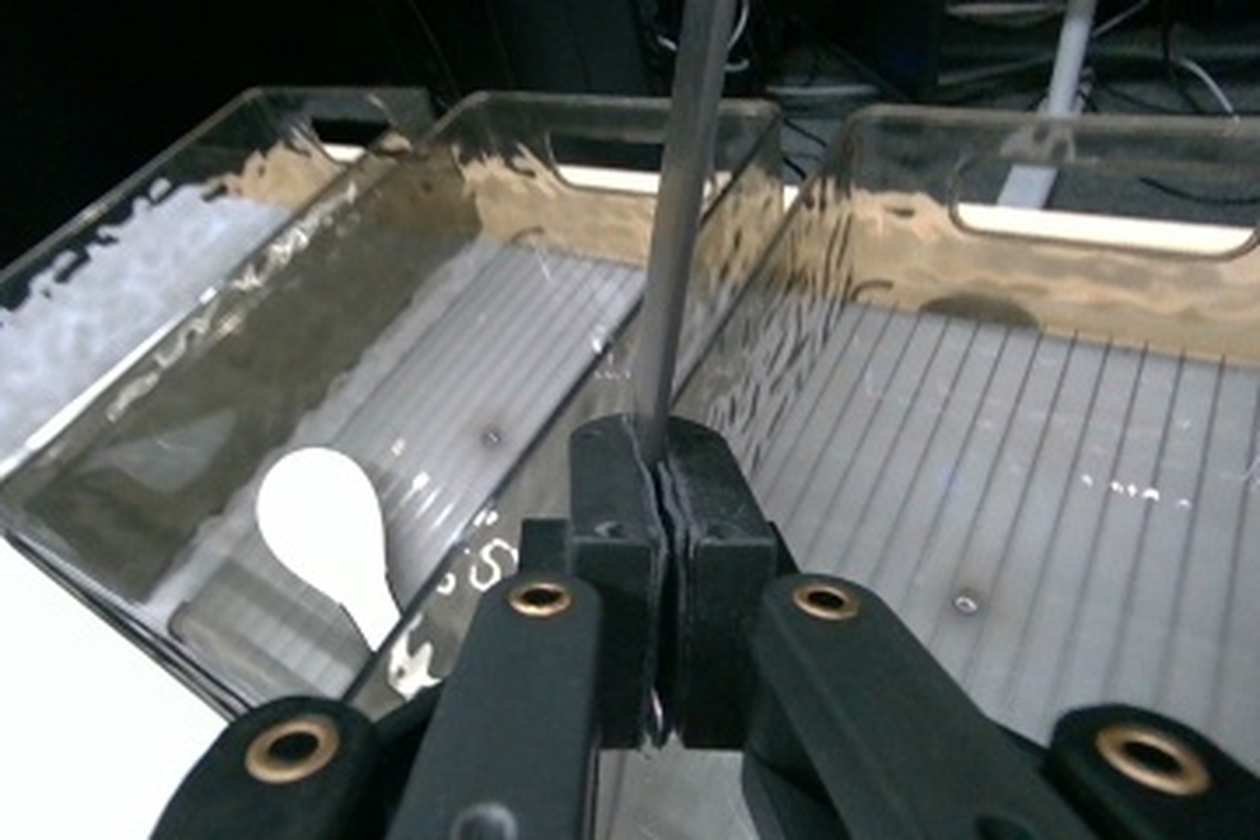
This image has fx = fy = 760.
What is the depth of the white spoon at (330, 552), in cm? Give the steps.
True size ~ 3.5 cm
Edge pixels: (304, 579), (376, 507)
Size in pixels = sqrt((376 - 304)**2 + (579 - 507)**2) = 102 px
Depth = focal length * true size / size in pixels = 760 * 3.5 / 102 = 26.1 cm
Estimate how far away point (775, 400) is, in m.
0.265
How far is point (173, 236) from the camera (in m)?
0.427
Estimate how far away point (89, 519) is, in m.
0.277
